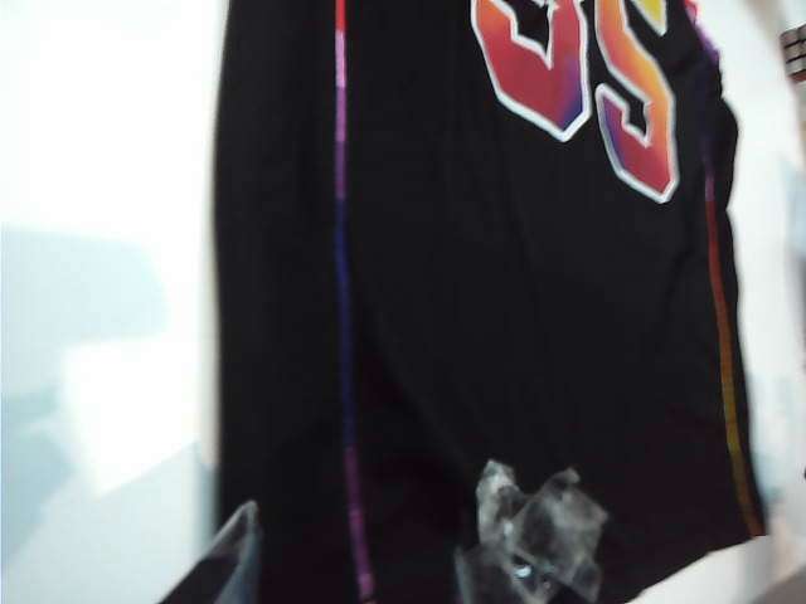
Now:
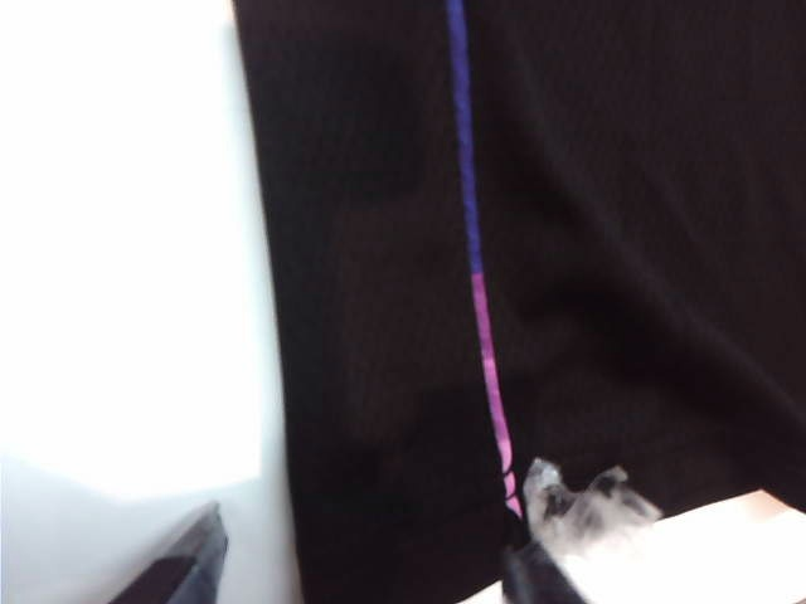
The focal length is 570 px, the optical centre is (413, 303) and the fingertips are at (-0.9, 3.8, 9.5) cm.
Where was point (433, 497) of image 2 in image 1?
out of view
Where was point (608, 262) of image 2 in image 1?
[432, 443]
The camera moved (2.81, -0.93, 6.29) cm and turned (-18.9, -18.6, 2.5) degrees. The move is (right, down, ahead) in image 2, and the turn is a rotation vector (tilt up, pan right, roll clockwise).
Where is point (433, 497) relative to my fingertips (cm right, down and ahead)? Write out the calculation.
Match in image 1: out of view, so can't triangulate
Estimated depth ≈ 11.9 cm
Right of the camera = (x − centre x) × depth ÷ focal length = (433 − 413) × 11.9 ÷ 570 = 0.4 cm
Down from the camera = (y − centre y) × depth ÷ focal length = (497 − 303) × 11.9 ÷ 570 = 4.1 cm
From the fingertips = (right, down, depth) − fingertips = (0.4, 4.1, 11.9) − (-0.9, 3.8, 9.5) = (1.3, 0.3, 2.4) cm
Between the fingers? no
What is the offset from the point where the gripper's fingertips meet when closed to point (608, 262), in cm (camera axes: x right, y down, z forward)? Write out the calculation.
Match in image 1: (432, 443)
Lens distortion: small
With the camera's turn undone = (432, 443) rotated by (18.9, 18.6, -2.5) degrees = (627, 248)
Shift in x = 627 − 608 = 19 px
Pixels from centre = 627 − 413 = 214 px
Depth = (focal length × move right − pixels from centre × move ahead) ÷ shift = (570 × 2.81 − 214 × 6.29) ÷ 19 = (1601.7 − 1346.06) ÷ 19 = 255.64 ÷ 19 = 13.5 cm
Right of the camera = (x − centre x) × depth ÷ focal length = (608 − 413) × 13.5 ÷ 570 = 4.6 cm
Down from the camera = (y − centre y) × depth ÷ focal length = (262 − 303) × 13.5 ÷ 570 = -1.0 cm
From the fingertips = (right, down, depth) − fingertips = (4.6, -1.0, 13.5) − (-0.9, 3.8, 9.5) = (5.5, -4.8, 4.0) cm
Between the fingers? no
